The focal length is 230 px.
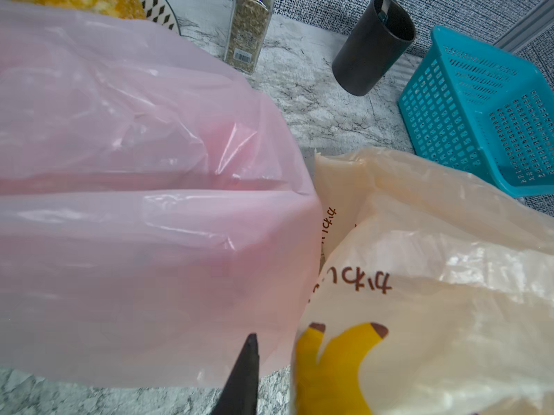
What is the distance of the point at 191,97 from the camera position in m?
0.12

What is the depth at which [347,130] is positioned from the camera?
36.0cm

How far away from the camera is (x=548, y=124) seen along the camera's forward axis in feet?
1.53

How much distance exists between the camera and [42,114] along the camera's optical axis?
8.2cm

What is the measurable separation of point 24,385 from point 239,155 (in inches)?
8.26

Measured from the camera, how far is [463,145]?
32.2 centimetres

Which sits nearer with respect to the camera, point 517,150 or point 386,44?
point 386,44

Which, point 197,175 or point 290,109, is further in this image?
point 290,109

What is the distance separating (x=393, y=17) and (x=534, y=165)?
0.41 metres

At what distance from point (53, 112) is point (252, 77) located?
0.906 feet

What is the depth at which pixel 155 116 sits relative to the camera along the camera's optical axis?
4.32 inches

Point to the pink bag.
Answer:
(96, 215)

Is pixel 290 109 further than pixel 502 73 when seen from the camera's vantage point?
No

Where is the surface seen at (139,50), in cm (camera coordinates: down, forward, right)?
(-7.5, 11.9, -7.0)

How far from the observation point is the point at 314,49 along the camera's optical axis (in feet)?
1.29

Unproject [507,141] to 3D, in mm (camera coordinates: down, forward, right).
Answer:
(-133, 512, 497)

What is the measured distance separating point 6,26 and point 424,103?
1.476 ft

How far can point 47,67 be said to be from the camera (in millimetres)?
85
